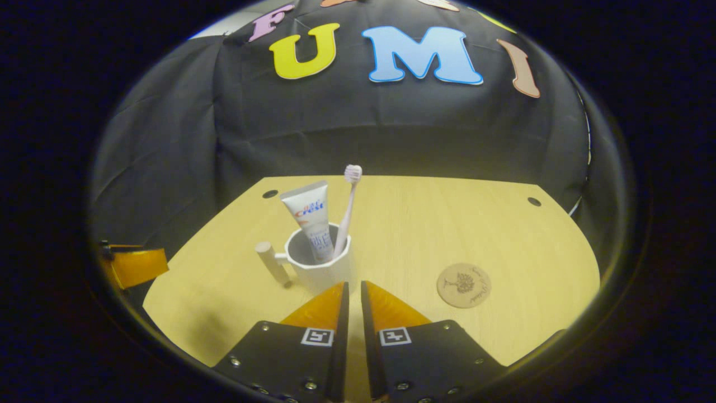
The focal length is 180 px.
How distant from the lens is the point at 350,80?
428 millimetres

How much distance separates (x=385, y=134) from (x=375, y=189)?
0.202 m

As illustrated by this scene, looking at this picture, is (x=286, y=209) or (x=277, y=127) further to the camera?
(x=277, y=127)

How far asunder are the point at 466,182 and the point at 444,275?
395 millimetres

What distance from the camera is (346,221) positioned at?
0.179 m

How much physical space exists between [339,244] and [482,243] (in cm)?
27.2

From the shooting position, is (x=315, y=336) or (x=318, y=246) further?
(x=318, y=246)

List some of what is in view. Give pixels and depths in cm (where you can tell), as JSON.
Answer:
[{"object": "wooden desktop", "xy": [425, 224], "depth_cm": 34.4}, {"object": "round wooden coaster", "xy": [464, 285], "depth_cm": 20.6}, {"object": "white cup", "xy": [321, 271], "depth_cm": 16.2}, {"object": "toothpaste tube", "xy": [309, 215], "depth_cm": 14.9}, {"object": "wooden peg handle", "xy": [272, 263], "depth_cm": 18.5}, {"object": "pink toothbrush", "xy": [348, 207]}]

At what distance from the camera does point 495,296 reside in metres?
0.173

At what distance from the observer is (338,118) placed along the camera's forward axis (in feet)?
1.677

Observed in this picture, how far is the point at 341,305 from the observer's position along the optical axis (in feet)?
0.342

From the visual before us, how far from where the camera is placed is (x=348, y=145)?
1.823ft

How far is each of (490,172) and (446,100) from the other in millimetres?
308

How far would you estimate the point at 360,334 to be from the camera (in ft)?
0.527

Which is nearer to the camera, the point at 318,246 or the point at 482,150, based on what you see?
the point at 318,246

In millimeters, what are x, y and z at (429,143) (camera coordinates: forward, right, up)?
(490, 217, 216)

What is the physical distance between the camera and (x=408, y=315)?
89 millimetres

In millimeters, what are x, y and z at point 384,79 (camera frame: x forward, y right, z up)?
(405, 75, 424)
